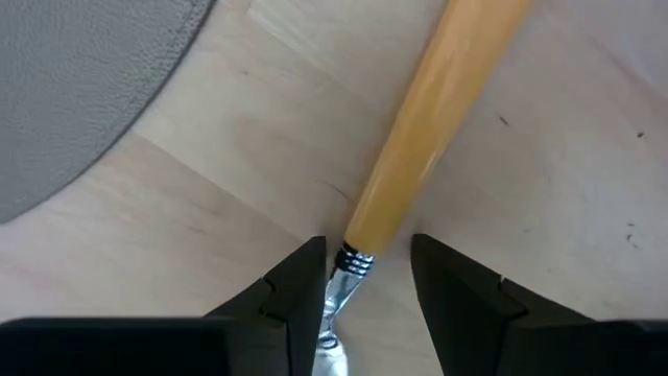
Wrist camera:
the orange-handled utensil @ 438,104 lateral side: right
the orange-handled utensil @ 438,104 distance from lens: 8.3 centimetres
